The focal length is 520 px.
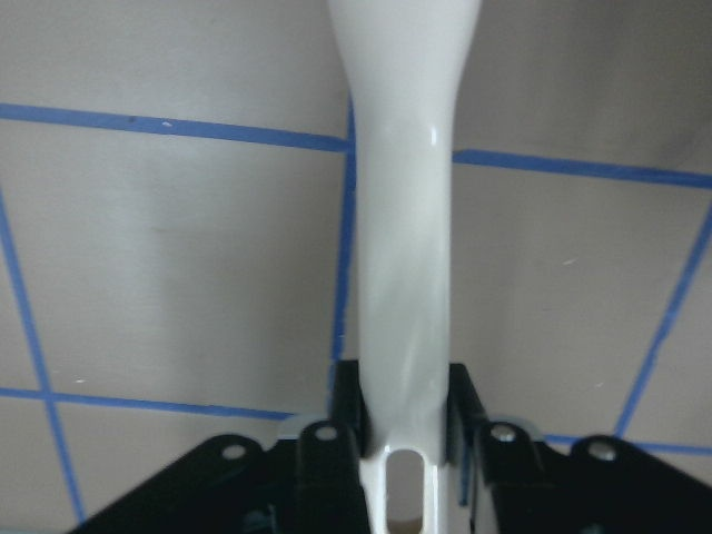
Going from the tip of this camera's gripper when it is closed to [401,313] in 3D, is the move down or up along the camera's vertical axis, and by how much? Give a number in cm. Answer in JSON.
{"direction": "up", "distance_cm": 2.6}

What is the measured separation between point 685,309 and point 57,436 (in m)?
0.526

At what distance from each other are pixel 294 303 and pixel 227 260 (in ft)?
0.181

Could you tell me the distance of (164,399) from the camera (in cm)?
43.5

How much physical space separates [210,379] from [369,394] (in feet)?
1.025

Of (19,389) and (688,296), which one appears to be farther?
(19,389)

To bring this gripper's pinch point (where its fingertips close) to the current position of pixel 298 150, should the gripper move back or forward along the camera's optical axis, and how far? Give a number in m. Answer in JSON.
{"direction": "forward", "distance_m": 0.151}

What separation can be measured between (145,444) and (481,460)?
443 millimetres

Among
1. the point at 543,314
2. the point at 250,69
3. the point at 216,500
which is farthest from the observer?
the point at 543,314

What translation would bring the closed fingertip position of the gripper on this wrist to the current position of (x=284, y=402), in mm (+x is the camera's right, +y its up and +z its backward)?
(-78, -73, -267)

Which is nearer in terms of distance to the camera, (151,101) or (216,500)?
(216,500)

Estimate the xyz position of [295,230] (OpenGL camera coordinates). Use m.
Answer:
(-0.046, 0.022, -0.339)

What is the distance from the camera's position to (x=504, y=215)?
12.74 inches

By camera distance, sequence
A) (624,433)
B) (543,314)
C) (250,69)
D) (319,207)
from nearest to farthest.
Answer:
(250,69), (319,207), (543,314), (624,433)

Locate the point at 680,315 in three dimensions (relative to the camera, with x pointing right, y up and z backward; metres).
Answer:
(0.216, -0.034, -0.356)

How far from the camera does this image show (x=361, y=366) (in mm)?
141

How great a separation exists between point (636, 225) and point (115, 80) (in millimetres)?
321

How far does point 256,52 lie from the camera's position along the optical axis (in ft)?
0.924

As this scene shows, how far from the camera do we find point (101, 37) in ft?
0.926

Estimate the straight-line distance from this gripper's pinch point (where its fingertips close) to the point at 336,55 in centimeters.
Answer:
19.5

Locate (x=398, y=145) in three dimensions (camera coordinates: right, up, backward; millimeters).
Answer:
(8, 29, -126)

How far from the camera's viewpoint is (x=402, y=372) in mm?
135

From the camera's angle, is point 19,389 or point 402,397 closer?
point 402,397

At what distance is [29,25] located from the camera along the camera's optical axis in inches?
11.06

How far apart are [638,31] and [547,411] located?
0.911 feet

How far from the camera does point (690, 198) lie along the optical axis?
1.018 feet

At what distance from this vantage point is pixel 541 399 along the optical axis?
407 mm
